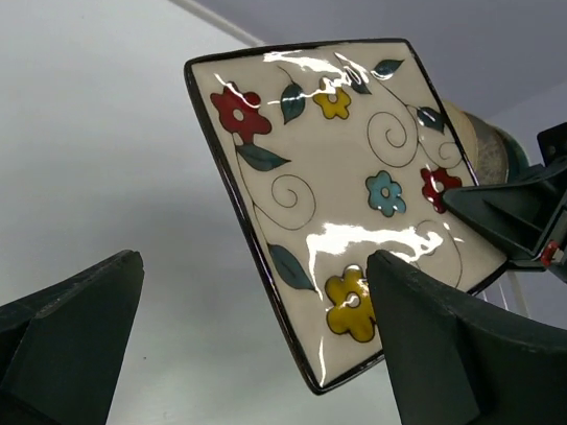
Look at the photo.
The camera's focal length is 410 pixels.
1. Can you tell how far the spot at (19, 165) is from the camera?
13.3 in
2. What's the camera depth reading for the spot at (184, 40)?
21.3 in
3. Could you estimate how far the spot at (475, 55) is from the camera?
30.0 in
4. Now determine: the spot at (293, 166) or the spot at (392, 367), which is farther from the camera?
the spot at (293, 166)
5. i need the depth for the spot at (566, 279)
13.9 in
6. Estimate the real-world distance between the spot at (62, 294) and the spot at (184, 40).
20.3 in
7. what is distance of the spot at (62, 294) to the camera
3.8 in
